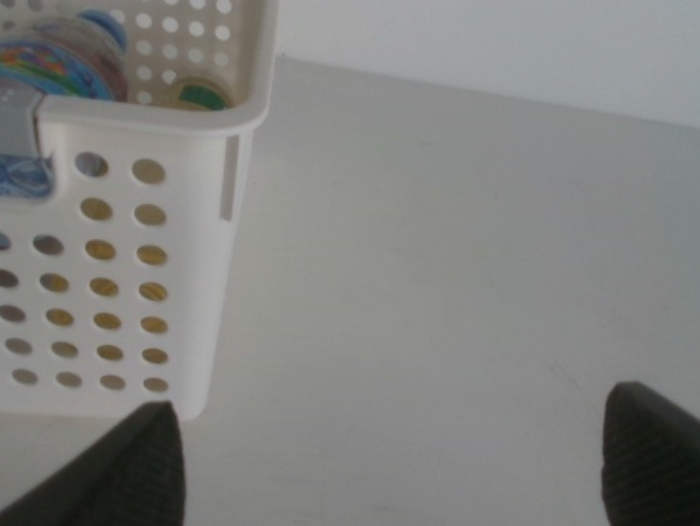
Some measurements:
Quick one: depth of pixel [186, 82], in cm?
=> ~41.3 cm.
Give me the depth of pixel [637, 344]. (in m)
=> ~0.369 m.
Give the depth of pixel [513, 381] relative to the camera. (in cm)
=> ~33.0 cm.
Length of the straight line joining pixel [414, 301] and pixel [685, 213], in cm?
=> ~25.3 cm.
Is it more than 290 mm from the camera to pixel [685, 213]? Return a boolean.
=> True
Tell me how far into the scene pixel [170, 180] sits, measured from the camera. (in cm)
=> ~21.1 cm.
